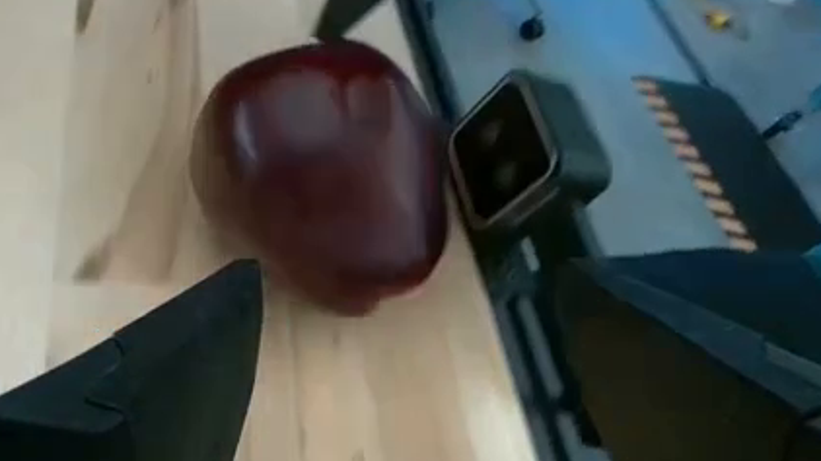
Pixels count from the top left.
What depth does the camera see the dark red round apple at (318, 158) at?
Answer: 0.155m
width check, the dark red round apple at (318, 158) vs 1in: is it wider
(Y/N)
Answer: Y
